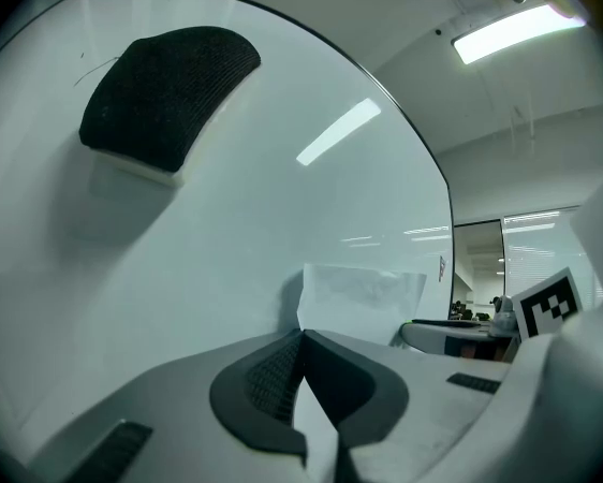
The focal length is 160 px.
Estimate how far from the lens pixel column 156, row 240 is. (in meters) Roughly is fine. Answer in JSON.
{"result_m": 0.07}

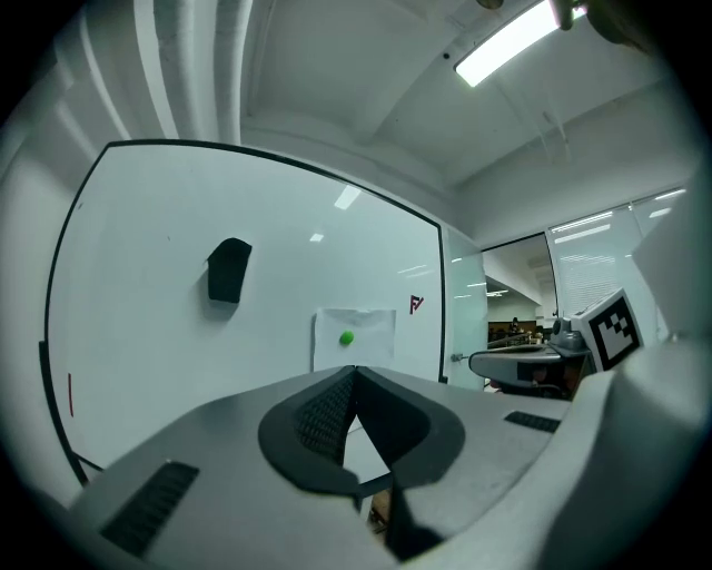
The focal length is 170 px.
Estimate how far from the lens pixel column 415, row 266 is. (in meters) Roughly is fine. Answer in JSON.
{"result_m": 0.52}

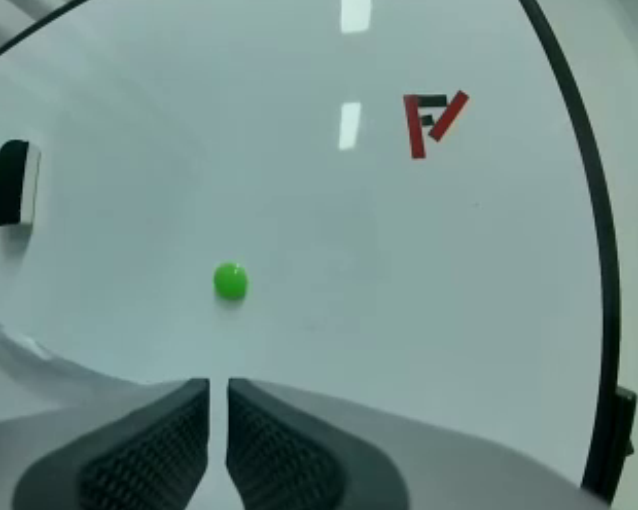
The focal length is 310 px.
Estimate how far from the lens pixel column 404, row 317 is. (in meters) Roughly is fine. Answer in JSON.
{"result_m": 0.26}

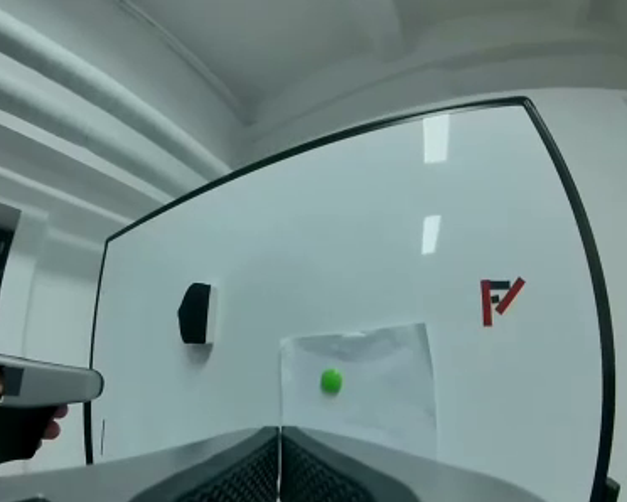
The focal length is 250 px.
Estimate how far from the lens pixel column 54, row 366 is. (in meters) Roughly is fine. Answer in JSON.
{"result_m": 0.11}

